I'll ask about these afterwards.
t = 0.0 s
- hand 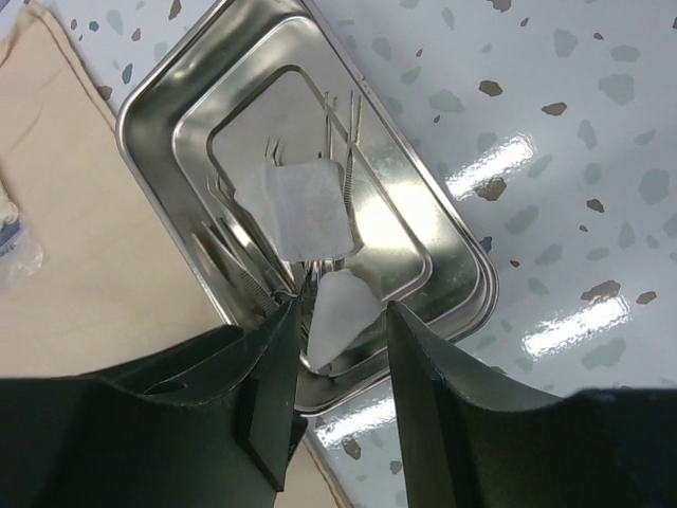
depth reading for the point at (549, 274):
25 cm.
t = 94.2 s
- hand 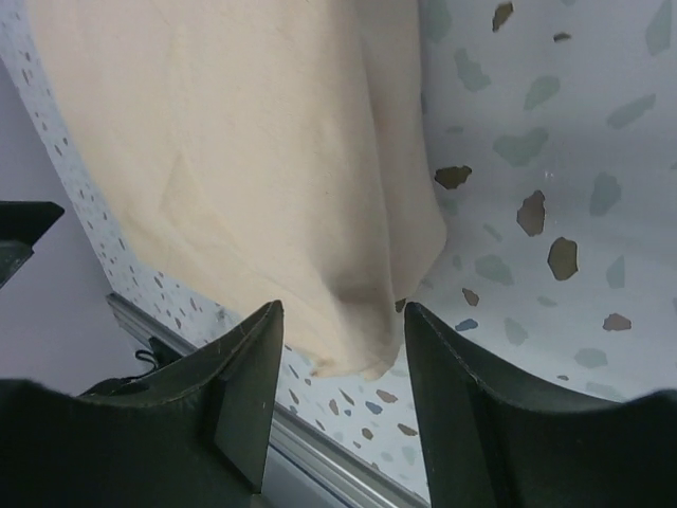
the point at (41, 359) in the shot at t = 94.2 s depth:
77 cm.
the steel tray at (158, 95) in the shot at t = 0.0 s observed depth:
28 cm.
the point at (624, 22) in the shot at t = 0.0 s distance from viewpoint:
22 cm.
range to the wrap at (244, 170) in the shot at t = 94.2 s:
18 cm.
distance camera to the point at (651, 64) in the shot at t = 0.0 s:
22 cm.
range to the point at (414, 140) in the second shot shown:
17 cm.
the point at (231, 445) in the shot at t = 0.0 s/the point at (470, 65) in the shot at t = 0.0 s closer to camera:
The point at (231, 445) in the shot at t = 0.0 s.
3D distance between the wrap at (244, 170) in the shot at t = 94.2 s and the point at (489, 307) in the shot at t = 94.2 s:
14 cm.
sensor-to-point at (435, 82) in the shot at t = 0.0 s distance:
25 cm.
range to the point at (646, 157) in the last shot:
14 cm.
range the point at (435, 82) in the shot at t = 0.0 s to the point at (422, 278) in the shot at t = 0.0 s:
12 cm.
